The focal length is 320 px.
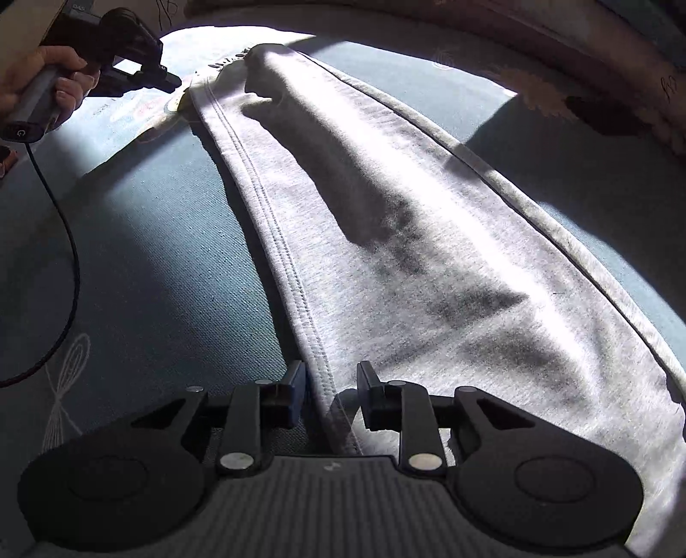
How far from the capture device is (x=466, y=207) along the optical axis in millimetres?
221

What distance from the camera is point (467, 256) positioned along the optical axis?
0.199 m

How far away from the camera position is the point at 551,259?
0.643ft

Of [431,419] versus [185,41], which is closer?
[431,419]

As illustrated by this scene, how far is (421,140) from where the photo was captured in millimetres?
255

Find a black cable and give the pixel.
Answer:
[76, 273]

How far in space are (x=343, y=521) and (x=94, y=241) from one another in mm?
310

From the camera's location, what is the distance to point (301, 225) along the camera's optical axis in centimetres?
22.1

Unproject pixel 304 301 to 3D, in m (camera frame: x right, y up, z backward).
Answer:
(-0.018, -0.004, -0.196)

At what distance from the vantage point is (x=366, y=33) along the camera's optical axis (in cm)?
39.9

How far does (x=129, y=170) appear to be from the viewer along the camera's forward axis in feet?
0.913

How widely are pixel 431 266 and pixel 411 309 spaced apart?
1.31 inches

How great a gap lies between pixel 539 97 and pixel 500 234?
279mm

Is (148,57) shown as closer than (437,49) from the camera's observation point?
Yes

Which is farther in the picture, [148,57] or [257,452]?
[148,57]

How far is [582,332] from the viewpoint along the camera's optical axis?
0.170 metres

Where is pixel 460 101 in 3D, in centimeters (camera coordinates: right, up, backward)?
(13.7, 20.9, -28.4)

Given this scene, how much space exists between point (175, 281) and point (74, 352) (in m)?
0.109
